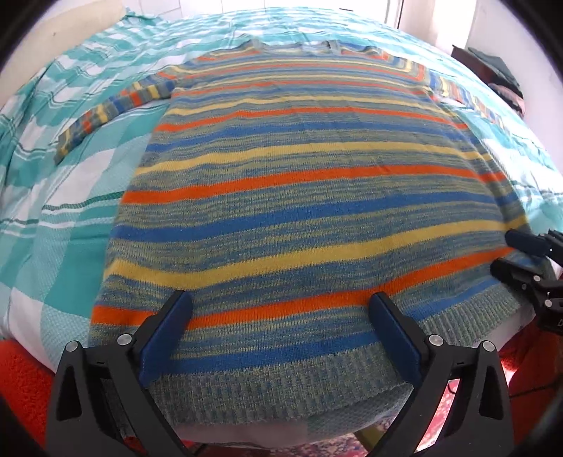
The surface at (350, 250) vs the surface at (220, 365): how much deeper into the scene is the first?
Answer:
2.5 cm
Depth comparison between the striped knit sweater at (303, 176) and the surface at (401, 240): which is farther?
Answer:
the striped knit sweater at (303, 176)
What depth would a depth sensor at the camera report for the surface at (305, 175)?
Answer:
13.2 cm
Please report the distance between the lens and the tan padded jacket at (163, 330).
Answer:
tan padded jacket not found
